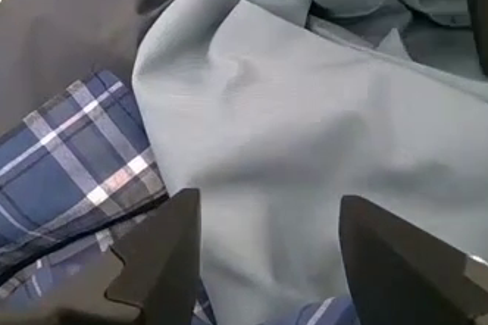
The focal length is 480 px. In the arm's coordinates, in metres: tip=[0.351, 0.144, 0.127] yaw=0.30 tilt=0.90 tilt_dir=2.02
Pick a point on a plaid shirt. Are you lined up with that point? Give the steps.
Plaid shirt: pixel (6, 228)
Going straight down, the gripper lands at: (285, 250)
Offset right in the picture ≈ -0.100 m
Offset up in the picture ≈ 0.016 m
Picture right, in the arm's axes = (cos(yaw), sin(yaw)) = (cos(0.30), sin(0.30)) = (0.955, 0.296)
Picture up, in the arm's axes = (-sin(yaw), cos(yaw)) = (-0.296, 0.955)
Move = offset right × picture right + offset up × picture up = -0.100 × (0.955, 0.296) + 0.016 × (-0.296, 0.955) = (-0.100, -0.014) m
New position = tip + move = (0.351, 0.144) + (-0.100, -0.014) = (0.251, 0.130) m
Length of the move = √((-0.100)² + (-0.014)²) = 0.101 m
Lined up (within 0.02 m)? 0.101 ≥ 0.02, so no
